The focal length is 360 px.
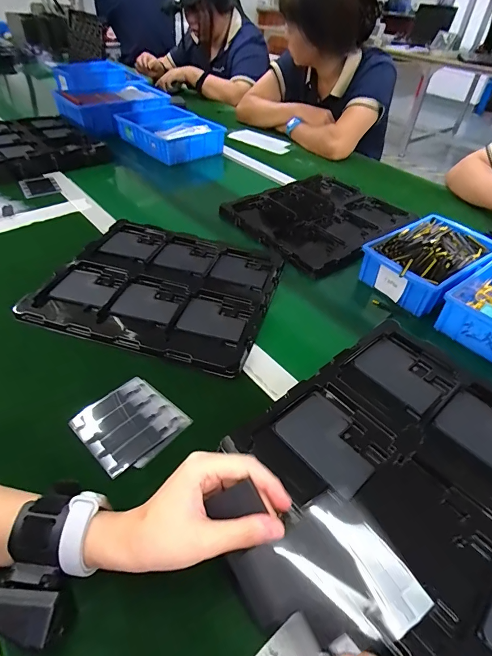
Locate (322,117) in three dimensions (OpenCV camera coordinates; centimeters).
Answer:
(23.1, -63.9, 110.5)

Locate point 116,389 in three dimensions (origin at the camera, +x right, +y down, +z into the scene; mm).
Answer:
(-149, 71, 418)

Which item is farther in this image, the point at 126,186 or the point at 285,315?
the point at 126,186

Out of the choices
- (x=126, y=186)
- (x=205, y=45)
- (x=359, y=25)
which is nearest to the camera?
(x=126, y=186)

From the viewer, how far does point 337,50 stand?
42.54 inches

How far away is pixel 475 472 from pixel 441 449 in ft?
0.103

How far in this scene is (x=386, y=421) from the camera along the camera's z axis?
0.360m

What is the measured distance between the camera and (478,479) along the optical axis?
324 mm

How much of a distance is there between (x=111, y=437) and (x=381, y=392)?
0.944 feet

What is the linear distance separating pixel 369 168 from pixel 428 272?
1.899 feet

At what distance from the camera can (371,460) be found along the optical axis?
334 millimetres

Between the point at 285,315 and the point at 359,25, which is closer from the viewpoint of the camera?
the point at 285,315

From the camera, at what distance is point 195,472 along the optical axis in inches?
10.38

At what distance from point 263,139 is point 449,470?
3.480 ft

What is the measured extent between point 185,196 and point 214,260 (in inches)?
18.41

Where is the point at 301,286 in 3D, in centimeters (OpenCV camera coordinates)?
(9.2, -6.8, 59.7)

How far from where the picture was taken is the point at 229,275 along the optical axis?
23.17 inches

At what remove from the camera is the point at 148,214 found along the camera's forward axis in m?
1.002

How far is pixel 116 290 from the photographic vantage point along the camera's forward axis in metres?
0.539

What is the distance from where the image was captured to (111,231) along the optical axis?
649 millimetres

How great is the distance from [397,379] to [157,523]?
0.940ft

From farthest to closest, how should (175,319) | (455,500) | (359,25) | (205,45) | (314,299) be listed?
1. (205,45)
2. (359,25)
3. (314,299)
4. (175,319)
5. (455,500)

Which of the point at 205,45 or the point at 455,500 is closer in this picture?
the point at 455,500
